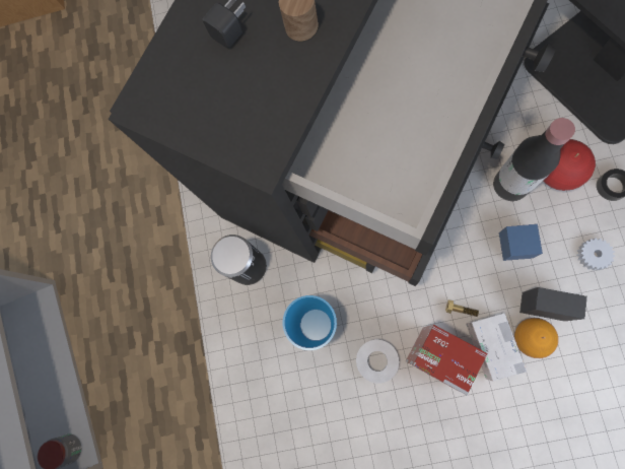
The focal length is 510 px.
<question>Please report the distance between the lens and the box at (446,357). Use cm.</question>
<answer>69.5 cm</answer>
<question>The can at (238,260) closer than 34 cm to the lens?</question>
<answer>no</answer>
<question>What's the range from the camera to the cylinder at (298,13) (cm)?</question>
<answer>46.2 cm</answer>
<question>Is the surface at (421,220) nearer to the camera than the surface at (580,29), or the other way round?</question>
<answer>the surface at (421,220)</answer>
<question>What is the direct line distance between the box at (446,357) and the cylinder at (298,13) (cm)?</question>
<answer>47.7 cm</answer>
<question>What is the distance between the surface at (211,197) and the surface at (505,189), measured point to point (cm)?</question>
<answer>47.1 cm</answer>
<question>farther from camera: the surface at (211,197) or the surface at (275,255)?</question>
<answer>the surface at (275,255)</answer>
